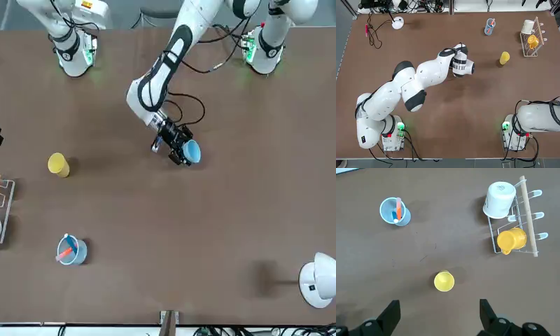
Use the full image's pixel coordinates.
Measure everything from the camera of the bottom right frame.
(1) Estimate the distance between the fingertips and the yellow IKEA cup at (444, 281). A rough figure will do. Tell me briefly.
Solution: About 435 mm straight-line.
